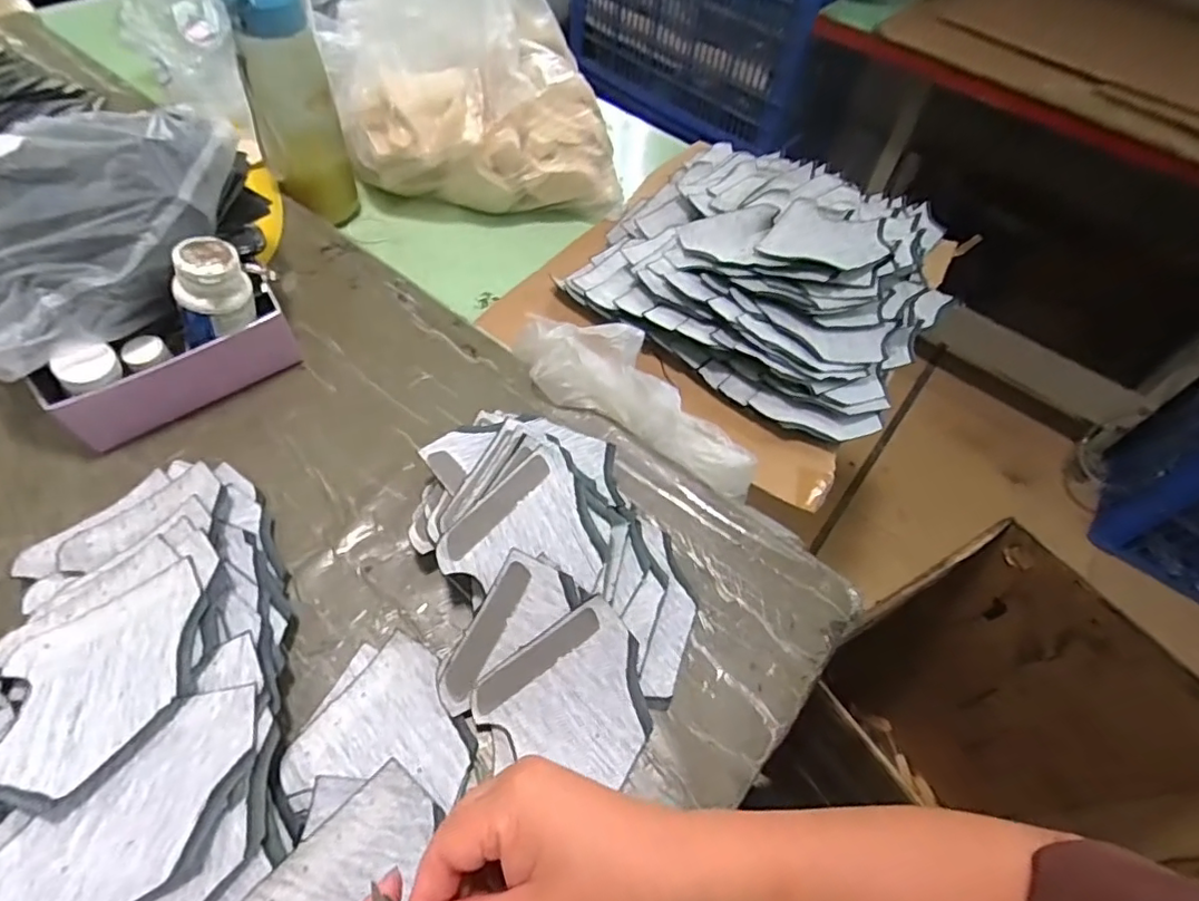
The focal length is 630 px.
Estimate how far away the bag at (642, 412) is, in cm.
52.1
